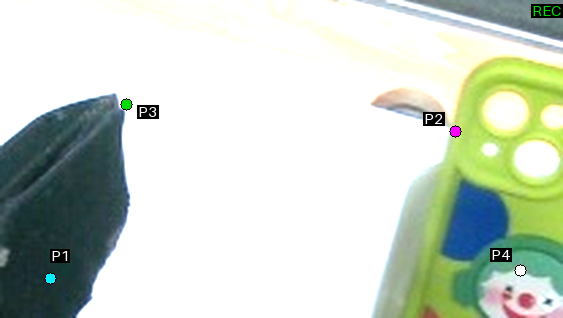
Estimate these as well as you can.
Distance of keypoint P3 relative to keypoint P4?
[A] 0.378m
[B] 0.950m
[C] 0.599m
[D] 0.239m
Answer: D
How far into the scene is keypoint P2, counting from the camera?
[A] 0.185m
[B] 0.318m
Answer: A
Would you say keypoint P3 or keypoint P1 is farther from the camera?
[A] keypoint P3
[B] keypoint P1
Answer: A
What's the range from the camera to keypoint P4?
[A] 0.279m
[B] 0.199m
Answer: B
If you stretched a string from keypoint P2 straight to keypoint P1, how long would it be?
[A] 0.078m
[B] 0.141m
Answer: B
